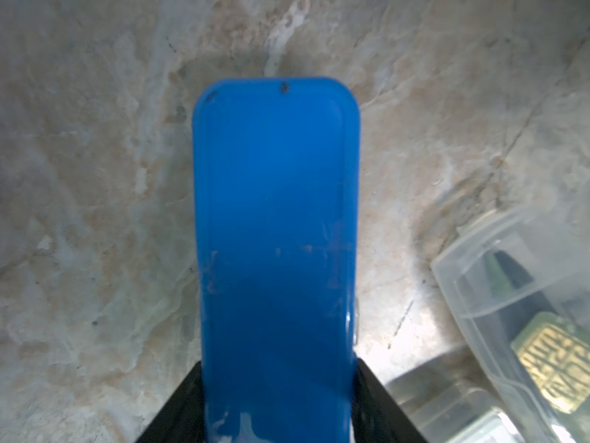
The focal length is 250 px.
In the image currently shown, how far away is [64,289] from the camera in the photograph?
4.26 inches

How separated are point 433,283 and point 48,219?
0.17m

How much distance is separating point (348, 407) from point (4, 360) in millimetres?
164

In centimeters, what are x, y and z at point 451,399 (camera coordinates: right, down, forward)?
(6.8, 7.3, 11.2)

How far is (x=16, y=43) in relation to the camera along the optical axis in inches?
3.77

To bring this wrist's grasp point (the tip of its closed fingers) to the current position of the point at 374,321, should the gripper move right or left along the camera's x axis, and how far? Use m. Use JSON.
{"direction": "right", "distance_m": 0.041}

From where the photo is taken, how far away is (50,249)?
10.6 cm

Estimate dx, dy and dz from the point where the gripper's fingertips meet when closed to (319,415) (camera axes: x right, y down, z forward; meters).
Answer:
(0.014, 0.008, -0.012)

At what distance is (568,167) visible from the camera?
0.11m

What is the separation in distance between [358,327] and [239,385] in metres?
0.06

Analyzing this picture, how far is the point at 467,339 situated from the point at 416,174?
68mm

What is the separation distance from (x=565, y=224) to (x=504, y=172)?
32 millimetres

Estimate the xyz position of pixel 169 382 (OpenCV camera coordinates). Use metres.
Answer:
(-0.061, 0.073, 0.114)

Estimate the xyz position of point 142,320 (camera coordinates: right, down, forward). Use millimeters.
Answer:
(-71, 43, 110)

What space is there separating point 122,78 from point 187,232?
0.07m

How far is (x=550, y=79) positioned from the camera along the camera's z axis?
0.337 feet

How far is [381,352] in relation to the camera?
0.374 feet

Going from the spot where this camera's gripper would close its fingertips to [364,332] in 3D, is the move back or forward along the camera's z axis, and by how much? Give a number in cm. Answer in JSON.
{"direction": "forward", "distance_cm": 1.9}

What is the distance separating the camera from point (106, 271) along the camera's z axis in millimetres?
108

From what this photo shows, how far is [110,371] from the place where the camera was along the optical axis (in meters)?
0.11

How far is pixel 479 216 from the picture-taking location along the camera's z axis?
108mm

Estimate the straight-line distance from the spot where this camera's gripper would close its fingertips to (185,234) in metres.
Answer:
0.06
